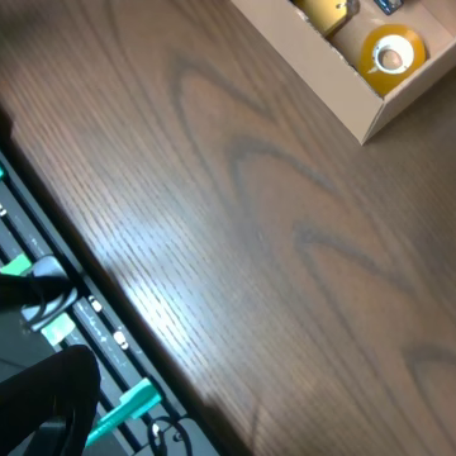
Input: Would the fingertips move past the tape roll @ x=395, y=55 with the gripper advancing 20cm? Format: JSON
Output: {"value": false}
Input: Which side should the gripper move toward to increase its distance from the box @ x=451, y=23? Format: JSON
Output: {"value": "left"}
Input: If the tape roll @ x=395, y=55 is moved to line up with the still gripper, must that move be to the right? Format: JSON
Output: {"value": false}
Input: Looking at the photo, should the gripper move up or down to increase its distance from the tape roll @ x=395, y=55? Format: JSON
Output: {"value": "down"}
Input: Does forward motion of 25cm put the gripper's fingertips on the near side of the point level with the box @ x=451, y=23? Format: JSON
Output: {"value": true}
